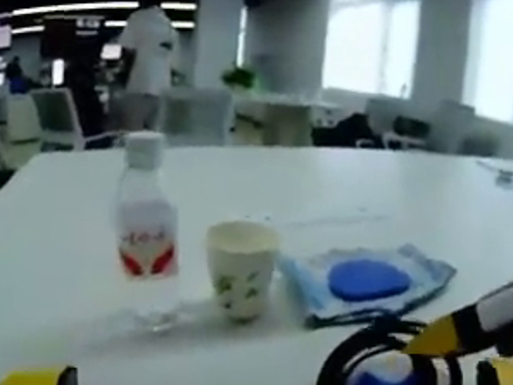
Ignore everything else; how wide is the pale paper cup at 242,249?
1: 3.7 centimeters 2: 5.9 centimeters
2
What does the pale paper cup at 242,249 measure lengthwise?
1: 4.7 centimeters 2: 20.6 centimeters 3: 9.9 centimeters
3
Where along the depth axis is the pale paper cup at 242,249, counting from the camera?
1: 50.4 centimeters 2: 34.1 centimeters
2
